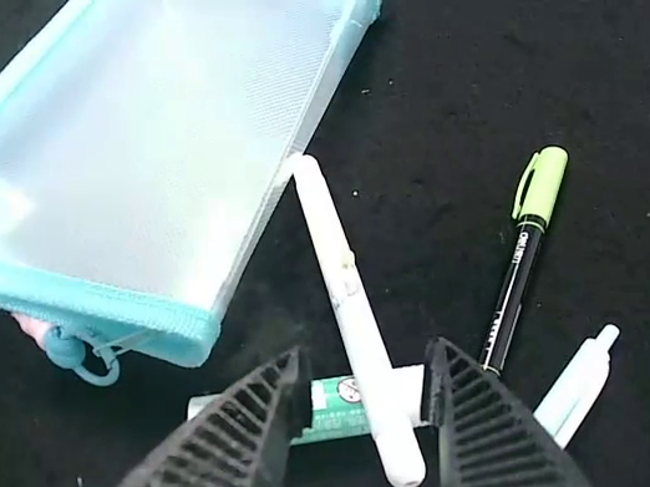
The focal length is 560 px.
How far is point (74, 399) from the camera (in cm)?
18.6
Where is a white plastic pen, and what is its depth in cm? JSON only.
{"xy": [391, 429], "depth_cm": 15.4}
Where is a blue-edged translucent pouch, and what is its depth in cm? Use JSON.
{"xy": [131, 140], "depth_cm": 22.2}
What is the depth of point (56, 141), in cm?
21.5
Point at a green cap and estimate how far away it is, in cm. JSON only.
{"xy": [548, 162], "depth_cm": 23.1}
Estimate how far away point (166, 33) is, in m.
0.247
